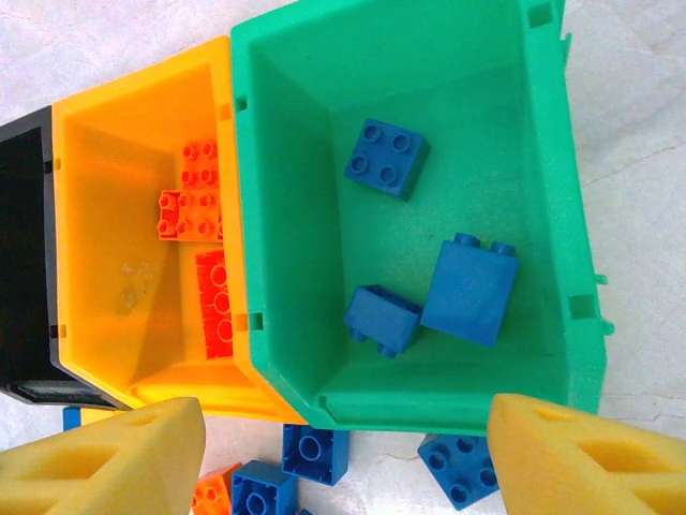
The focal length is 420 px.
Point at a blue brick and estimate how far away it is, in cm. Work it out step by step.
Pixel: (315, 453)
Opposite edges: (282, 450), (349, 460)
Size in pixels = sqrt((349 - 282)^2 + (460 - 450)^2) = 68 px
Physical size: about 3.6 cm
Distance from the camera = focal length * physical size / size in pixels = 420 * 3.6 / 68 = 22.2 cm
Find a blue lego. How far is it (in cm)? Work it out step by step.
Pixel: (389, 155)
Opposite edges: (356, 145), (420, 170)
Size in pixels = sqrt((420 - 356)^2 + (170 - 145)^2) = 69 px
Physical size: about 3.4 cm
Distance from the camera = focal length * physical size / size in pixels = 420 * 3.4 / 69 = 20.7 cm
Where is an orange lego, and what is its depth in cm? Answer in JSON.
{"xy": [212, 488], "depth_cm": 24.5}
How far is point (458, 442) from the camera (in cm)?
18.8
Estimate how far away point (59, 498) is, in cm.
5.6
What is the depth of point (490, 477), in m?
0.183
